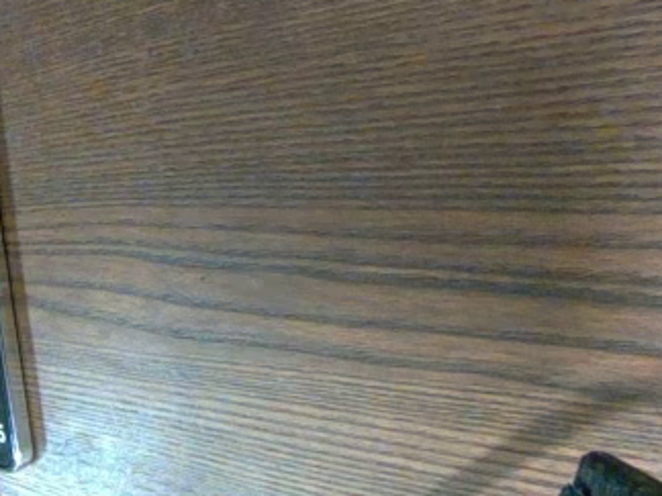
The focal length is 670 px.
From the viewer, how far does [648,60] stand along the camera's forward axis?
0.132 m

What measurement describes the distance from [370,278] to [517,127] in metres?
0.048

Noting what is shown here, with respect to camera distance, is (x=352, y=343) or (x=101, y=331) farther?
(x=101, y=331)

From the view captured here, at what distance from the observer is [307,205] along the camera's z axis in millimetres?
168

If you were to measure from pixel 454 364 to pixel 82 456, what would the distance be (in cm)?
13.5

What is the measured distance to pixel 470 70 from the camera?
0.482ft

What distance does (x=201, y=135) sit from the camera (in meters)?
0.181

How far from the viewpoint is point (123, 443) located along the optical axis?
20.8cm

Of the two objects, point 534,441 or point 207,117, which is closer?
point 534,441

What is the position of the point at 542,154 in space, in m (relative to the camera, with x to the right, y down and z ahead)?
(0.043, -0.020, 0.143)

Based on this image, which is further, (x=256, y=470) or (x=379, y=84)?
(x=256, y=470)

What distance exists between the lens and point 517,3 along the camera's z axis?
0.141m

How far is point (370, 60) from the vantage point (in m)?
0.157

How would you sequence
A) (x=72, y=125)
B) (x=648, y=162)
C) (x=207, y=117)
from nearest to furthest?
(x=648, y=162), (x=207, y=117), (x=72, y=125)

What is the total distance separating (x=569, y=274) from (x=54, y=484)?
0.187 m

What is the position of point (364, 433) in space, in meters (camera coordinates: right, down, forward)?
(0.008, 0.046, 0.168)

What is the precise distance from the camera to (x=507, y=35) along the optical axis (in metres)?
0.143

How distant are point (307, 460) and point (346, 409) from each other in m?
0.020

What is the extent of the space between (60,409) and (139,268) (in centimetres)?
6.5

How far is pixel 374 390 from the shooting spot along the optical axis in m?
0.166

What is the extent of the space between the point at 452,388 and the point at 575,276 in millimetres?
37

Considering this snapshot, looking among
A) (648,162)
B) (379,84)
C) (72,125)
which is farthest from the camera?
(72,125)

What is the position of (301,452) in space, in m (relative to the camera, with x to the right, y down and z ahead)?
(-0.008, 0.054, 0.178)
